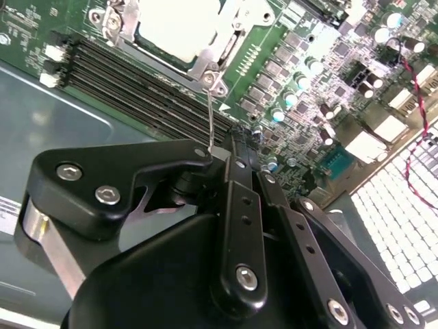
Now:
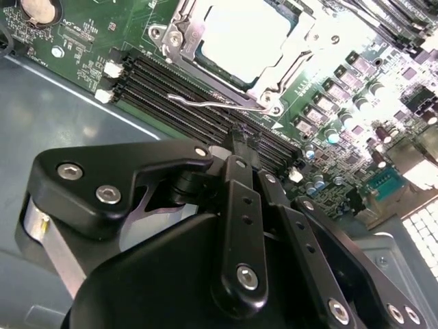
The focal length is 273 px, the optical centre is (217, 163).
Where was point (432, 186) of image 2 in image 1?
[375, 159]
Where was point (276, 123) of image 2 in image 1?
[223, 104]
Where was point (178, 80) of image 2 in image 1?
[123, 64]
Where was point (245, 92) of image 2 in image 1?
[186, 72]
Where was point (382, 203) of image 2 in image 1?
[335, 182]
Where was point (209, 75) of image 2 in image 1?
[150, 57]
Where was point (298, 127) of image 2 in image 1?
[243, 106]
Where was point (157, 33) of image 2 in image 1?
[97, 18]
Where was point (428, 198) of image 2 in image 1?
[372, 171]
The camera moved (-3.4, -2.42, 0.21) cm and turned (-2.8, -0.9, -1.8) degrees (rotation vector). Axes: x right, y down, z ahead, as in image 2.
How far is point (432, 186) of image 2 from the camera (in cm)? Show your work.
In image 1: (375, 159)
Lens distortion: small
Without the rotation = (375, 159) rotated by (2.8, 0.9, 1.8) degrees = (381, 151)
Shift in x = 381 - 432 = -51 px
Pixels from centre = 381 - 217 = 164 px
Depth = (focal length * move right - pixels from centre * move ahead) / shift = (273 * (-3.4) - 164 * 0.21) / (-51) = (-928.2 - 34.44) / (-51) = -962.64 / (-51) = 18.9 cm
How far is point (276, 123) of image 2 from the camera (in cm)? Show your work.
In image 1: (223, 104)
Lens distortion: small
Without the rotation = (223, 104) rotated by (2.8, 0.9, 1.8) degrees = (229, 90)
Shift in x = 229 - 276 = -47 px
Pixels from centre = 229 - 217 = 12 px
Depth = (focal length * move right - pixels from centre * move ahead) / shift = (273 * (-3.4) - 12 * 0.21) / (-47) = (-928.2 - 2.52) / (-47) = -930.72 / (-47) = 19.8 cm
